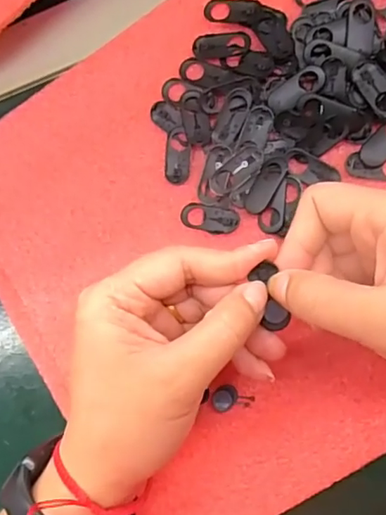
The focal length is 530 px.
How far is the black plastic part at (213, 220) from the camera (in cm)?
28.3
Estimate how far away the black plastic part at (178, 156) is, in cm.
28.8
